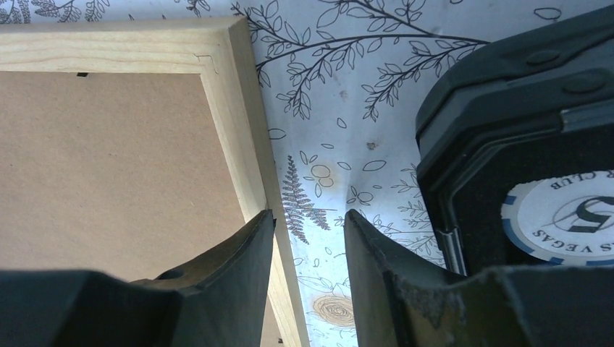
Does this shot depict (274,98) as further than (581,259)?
Yes

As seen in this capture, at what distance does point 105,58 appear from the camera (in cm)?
12.0

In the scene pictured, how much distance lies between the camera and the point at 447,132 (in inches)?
2.64

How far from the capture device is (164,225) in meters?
0.192

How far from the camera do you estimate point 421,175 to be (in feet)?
0.239

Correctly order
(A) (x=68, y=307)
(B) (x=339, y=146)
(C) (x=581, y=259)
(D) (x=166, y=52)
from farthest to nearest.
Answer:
(B) (x=339, y=146) > (D) (x=166, y=52) > (C) (x=581, y=259) > (A) (x=68, y=307)

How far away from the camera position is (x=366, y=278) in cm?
8.9

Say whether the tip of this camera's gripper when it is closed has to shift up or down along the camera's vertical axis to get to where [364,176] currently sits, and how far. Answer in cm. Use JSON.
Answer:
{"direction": "up", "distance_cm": 1.8}

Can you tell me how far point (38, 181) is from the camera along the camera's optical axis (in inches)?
7.68

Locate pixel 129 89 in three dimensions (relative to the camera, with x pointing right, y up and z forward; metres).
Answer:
(-0.078, 0.038, 0.134)

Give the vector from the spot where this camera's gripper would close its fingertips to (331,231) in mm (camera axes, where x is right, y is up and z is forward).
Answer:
(13, -11, 19)

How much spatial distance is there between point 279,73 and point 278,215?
7.4cm

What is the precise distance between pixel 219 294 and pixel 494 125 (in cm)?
6.5

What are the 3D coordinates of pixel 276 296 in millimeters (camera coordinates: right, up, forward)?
(-21, -77, 202)

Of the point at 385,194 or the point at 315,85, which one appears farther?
the point at 385,194

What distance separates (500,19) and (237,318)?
4.37 inches

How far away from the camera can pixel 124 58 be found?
0.117 metres

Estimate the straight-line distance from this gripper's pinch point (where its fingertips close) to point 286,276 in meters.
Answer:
0.058

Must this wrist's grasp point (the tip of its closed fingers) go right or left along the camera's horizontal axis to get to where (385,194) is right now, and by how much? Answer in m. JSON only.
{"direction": "right", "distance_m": 0.035}

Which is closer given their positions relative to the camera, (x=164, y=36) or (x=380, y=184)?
(x=164, y=36)

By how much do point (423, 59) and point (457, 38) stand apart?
11mm

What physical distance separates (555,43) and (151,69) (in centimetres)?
12.6

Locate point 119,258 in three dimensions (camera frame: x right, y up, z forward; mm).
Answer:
(-145, -62, 235)

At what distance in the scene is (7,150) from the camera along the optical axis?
0.597ft

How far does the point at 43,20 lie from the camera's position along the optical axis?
0.129 metres

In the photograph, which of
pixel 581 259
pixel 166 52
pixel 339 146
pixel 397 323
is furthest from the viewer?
pixel 339 146

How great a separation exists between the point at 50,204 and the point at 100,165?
76 millimetres
